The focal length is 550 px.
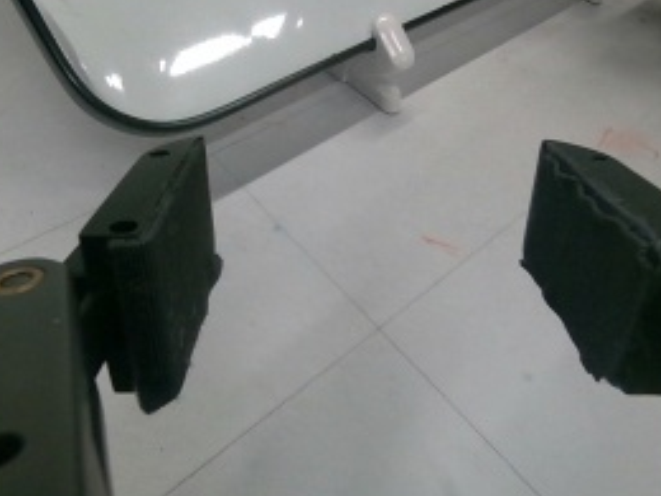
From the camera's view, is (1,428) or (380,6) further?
(380,6)

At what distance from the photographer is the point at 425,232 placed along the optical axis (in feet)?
0.657

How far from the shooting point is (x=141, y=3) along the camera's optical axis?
168 millimetres

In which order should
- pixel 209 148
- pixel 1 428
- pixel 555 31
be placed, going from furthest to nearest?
pixel 555 31 → pixel 209 148 → pixel 1 428

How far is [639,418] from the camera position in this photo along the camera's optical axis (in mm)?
167

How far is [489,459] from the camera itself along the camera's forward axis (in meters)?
0.155

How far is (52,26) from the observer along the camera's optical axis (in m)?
0.155

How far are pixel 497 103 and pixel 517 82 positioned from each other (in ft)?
0.072

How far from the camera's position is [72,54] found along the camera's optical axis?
6.21 inches

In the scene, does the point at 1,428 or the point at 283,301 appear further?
the point at 283,301

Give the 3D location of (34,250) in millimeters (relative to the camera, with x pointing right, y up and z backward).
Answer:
(-95, -1, -177)

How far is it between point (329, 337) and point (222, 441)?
0.043 m

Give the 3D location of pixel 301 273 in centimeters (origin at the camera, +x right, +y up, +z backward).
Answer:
(-1.0, -0.8, -18.4)

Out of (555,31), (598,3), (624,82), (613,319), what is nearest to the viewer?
(613,319)

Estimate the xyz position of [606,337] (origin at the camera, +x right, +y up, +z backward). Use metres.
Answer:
(0.044, -0.014, -0.088)

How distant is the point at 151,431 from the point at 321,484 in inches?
1.87

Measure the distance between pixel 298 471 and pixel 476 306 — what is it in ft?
0.258

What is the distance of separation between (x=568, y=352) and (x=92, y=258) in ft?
0.497

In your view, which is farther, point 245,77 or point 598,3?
point 598,3

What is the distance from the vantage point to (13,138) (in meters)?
0.204

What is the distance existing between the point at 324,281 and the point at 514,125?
0.121 meters

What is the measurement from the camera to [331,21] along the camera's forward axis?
20.2 centimetres

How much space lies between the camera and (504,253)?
0.654 ft
